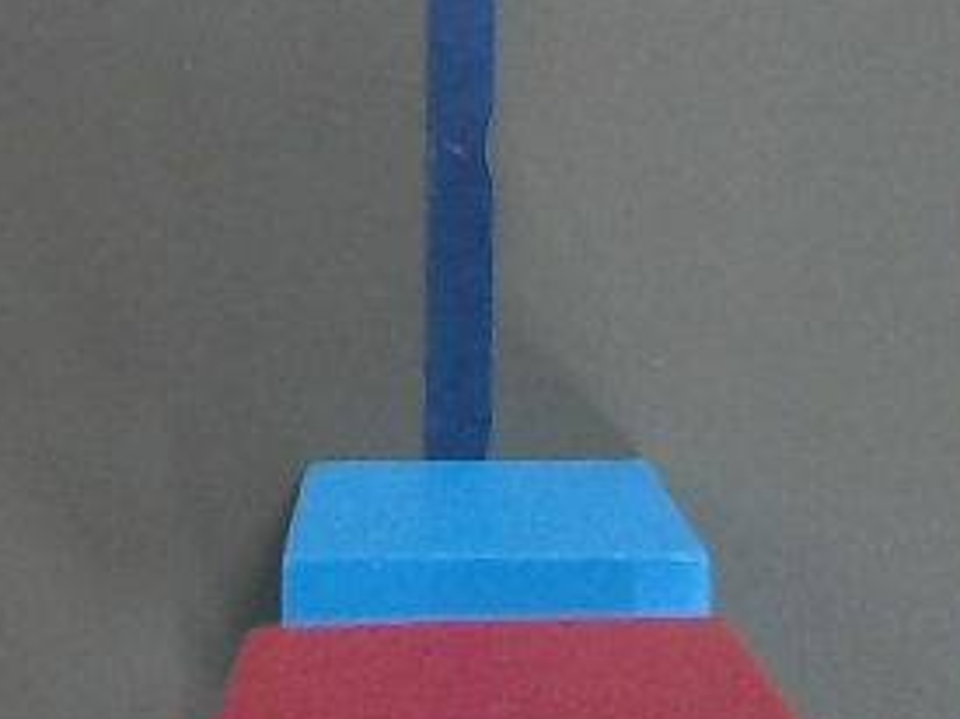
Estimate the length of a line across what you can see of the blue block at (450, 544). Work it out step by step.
Real size ≈ 5.0 cm
Edges: (284, 544), (703, 544)
Size in pixels = 703 − 284 = 419 px
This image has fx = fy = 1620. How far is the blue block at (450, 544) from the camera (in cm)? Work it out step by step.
Depth = focal length × real size ÷ size in pixels = 1620 × 5.0 ÷ 419 = 19.3 cm
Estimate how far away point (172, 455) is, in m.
0.240
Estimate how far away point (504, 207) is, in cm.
23.8
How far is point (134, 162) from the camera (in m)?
0.238
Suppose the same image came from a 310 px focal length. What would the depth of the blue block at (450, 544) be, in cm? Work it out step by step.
Depth = focal length × real size ÷ size in pixels = 310 × 5.0 ÷ 419 = 3.7 cm
